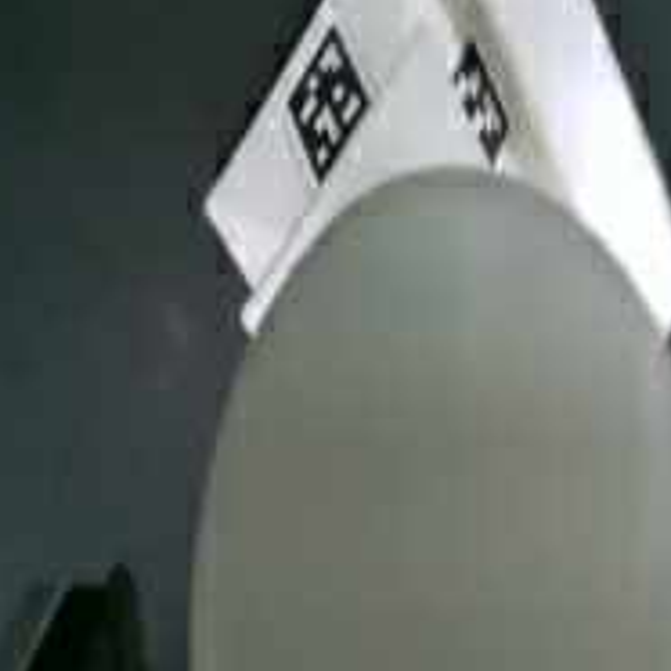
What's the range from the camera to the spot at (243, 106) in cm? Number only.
18.6
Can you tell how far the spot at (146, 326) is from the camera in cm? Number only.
20.2
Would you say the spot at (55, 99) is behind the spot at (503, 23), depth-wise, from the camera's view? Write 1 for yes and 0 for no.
1
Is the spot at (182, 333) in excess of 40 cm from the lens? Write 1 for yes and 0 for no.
0
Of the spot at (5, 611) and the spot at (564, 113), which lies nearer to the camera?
spot at (564, 113)
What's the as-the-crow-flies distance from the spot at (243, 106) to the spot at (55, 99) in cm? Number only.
5.9
